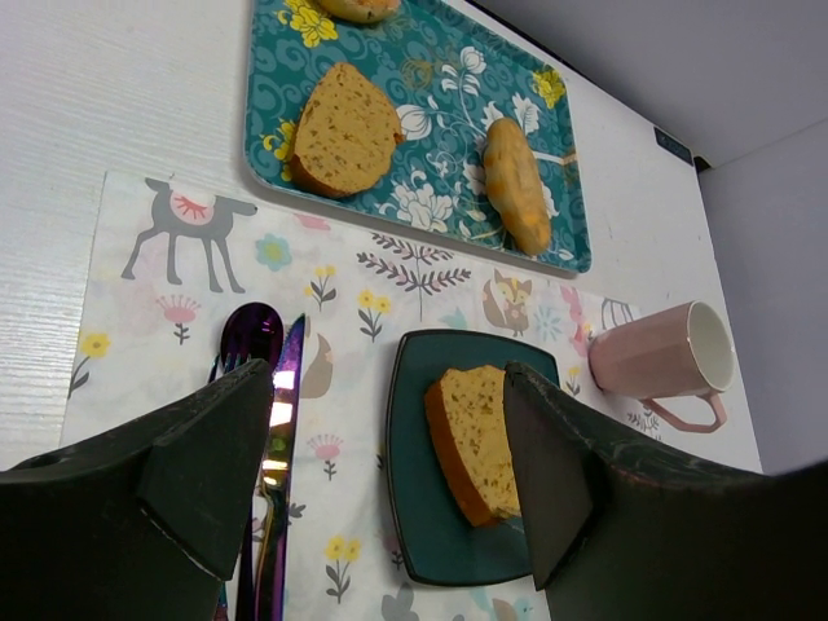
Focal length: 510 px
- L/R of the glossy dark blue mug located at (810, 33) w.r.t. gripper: glossy dark blue mug not found
- can see the elongated roll: true
- pixel of the pink mug: (660, 352)
- pixel of the dark teal square plate: (421, 516)
